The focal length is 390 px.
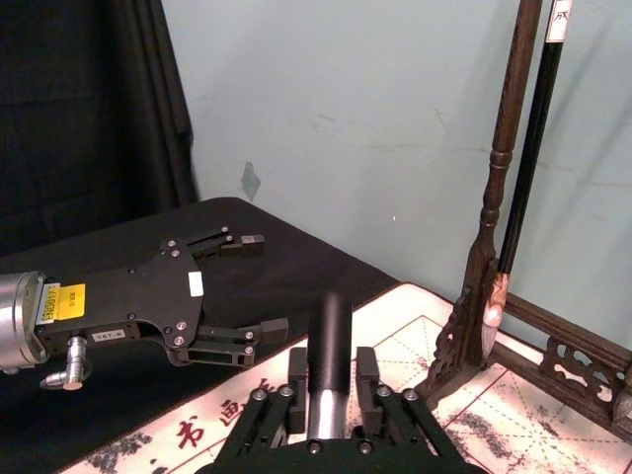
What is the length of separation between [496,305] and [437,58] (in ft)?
0.817

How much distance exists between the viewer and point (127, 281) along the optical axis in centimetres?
25.1

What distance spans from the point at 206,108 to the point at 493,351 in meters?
0.692

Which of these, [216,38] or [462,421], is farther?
[216,38]

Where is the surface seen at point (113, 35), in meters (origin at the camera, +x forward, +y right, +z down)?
(0.748, -0.397, -0.395)

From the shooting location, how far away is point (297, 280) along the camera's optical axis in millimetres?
483

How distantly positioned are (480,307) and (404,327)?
12.5 cm

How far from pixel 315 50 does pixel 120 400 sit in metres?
0.450

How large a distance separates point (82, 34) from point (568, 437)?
0.918m

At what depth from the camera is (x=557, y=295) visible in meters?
0.359

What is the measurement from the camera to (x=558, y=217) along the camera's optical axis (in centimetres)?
33.8

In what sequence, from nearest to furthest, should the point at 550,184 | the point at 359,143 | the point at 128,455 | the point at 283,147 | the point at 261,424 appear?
1. the point at 261,424
2. the point at 128,455
3. the point at 550,184
4. the point at 359,143
5. the point at 283,147

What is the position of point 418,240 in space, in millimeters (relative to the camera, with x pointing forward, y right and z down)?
(464, 121, 3)

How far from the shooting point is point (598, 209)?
313 mm

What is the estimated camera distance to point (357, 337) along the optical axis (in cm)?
39.5

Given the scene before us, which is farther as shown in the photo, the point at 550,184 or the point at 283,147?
the point at 283,147

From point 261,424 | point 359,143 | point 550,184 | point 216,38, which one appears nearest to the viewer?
point 261,424

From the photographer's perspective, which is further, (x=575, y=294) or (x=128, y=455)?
(x=575, y=294)

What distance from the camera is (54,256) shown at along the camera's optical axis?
57.4cm

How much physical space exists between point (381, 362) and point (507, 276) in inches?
6.11

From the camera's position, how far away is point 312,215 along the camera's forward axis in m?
0.611

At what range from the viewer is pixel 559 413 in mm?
308

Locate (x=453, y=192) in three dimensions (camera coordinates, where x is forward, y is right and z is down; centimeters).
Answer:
(41.0, 14.5, -4.8)
